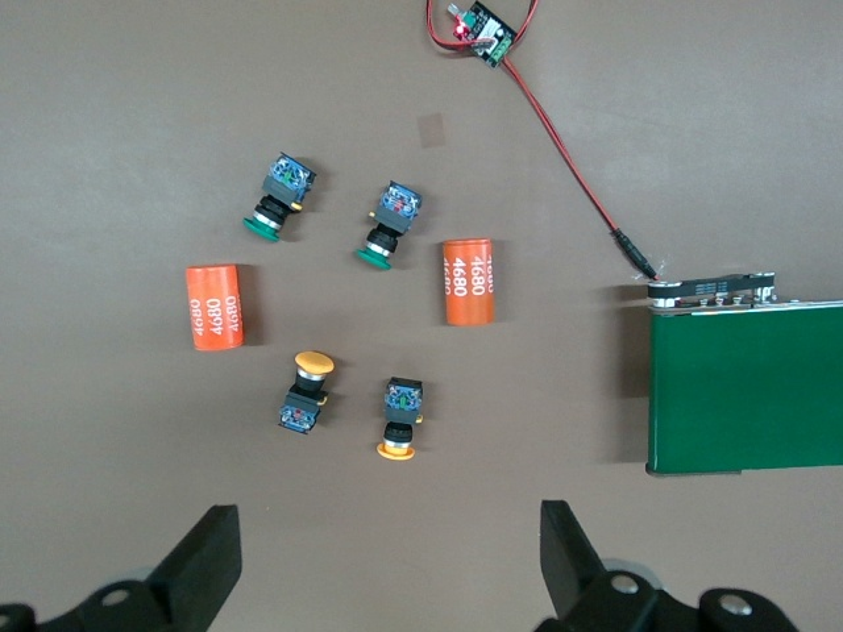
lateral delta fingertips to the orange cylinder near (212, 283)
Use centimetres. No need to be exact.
Looks like 19 centimetres to the left.
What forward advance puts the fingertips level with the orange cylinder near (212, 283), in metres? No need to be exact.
It's 0.33 metres.
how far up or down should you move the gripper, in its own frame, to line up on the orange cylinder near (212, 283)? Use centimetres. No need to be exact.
Shift 7 centimetres up.
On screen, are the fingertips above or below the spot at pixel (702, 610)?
The fingertips appear above the spot at pixel (702, 610) in the photo.
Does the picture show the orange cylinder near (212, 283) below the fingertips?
No.
